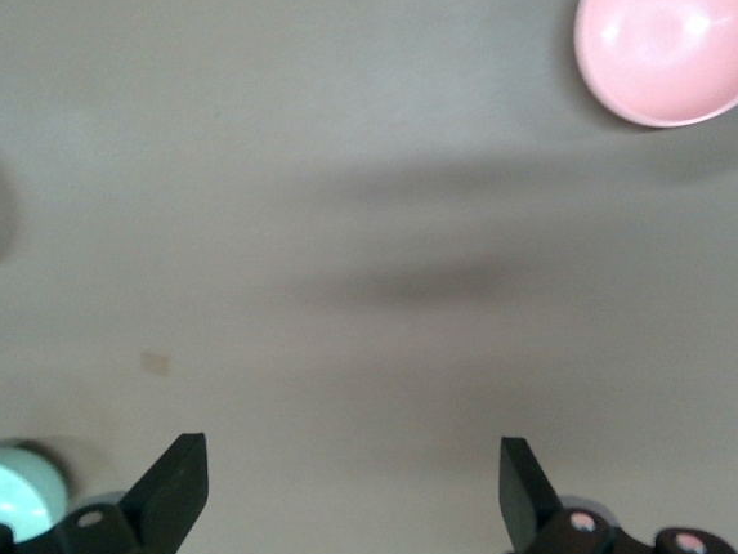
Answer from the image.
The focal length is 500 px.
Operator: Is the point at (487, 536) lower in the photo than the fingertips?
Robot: yes
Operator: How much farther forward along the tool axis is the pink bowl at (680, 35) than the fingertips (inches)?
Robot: 9.2 in
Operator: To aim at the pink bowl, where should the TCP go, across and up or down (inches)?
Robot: 9.2 in to the right / 8.2 in up
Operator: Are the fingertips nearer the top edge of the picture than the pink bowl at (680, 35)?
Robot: no
